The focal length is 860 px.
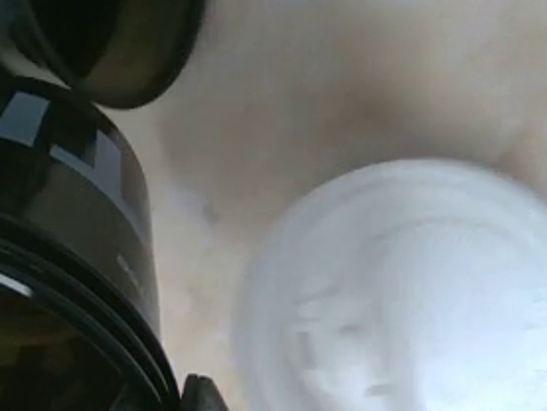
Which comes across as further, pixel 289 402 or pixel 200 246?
pixel 200 246

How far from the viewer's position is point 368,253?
22.2cm

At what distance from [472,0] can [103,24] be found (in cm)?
10.3

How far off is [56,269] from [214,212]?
14.3cm

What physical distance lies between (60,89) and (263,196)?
3.76 inches

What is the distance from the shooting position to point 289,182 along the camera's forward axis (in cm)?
25.9

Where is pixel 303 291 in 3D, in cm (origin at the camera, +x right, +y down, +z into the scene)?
(0.7, 2.3, 22.8)

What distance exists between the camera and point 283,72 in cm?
25.7

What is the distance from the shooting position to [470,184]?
21.3 cm

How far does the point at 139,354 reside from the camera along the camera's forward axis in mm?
127

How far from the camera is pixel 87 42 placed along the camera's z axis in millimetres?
241

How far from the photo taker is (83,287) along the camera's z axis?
12.6 cm

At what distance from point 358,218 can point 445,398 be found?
51 millimetres

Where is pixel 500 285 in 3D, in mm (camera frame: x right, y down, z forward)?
(55, 20, 214)

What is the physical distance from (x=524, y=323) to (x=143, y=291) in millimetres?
110

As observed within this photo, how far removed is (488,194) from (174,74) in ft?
0.340

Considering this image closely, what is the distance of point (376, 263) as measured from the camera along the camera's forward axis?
22.2 centimetres

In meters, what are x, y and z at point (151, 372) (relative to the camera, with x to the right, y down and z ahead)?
(-0.019, 0.025, 0.127)

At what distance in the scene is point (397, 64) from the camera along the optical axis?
24.7 centimetres
